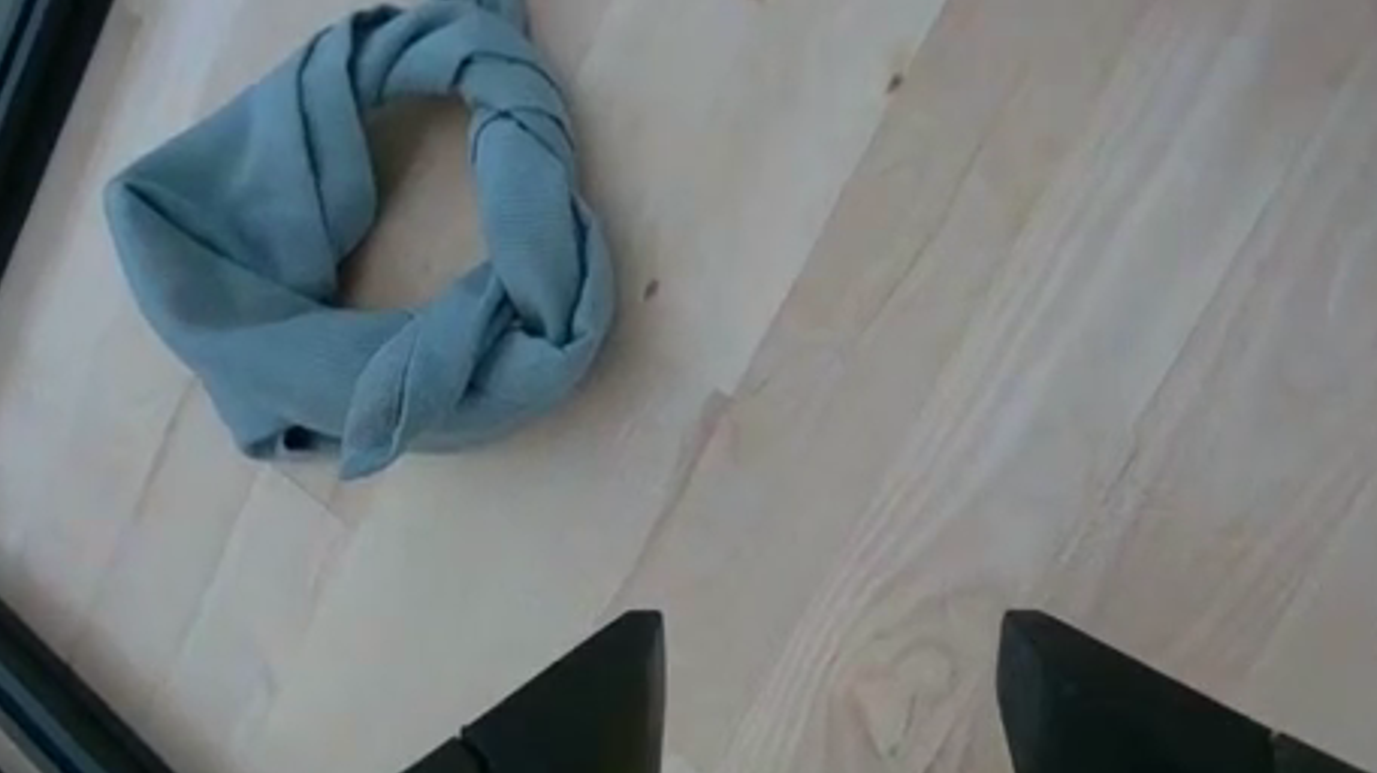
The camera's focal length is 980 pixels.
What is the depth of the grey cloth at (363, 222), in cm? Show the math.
Physical size ≈ 12.8 cm
Endpoints: (140, 303), (572, 148)
Apparent size = √((572 − 140)² + (303 − 148)²) = 459 px
Distance from the camera = focal length × physical size ÷ apparent size = 980 × 12.8 ÷ 459 = 27.3 cm
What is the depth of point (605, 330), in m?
0.260
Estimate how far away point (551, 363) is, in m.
0.252
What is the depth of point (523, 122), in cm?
26.8
